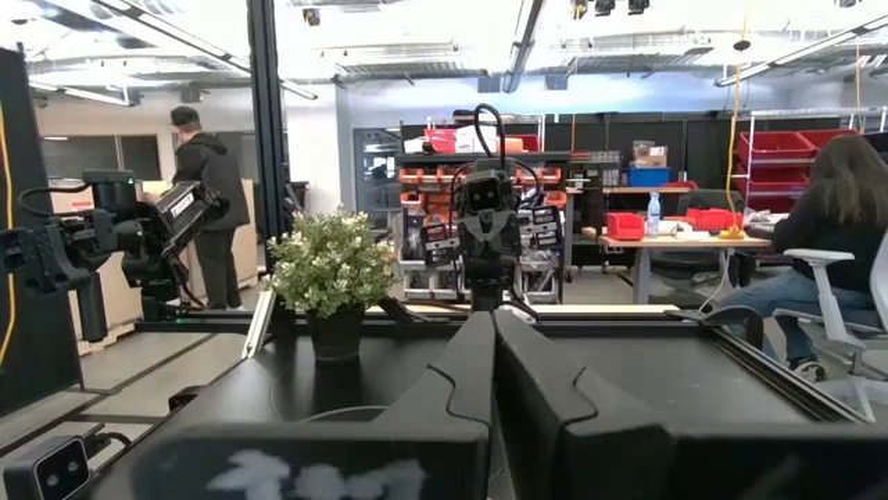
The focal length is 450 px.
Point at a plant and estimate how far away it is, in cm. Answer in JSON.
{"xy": [335, 265], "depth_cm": 57.0}
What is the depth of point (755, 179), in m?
3.38
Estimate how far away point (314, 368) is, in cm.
61.1
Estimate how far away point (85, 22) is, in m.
3.57
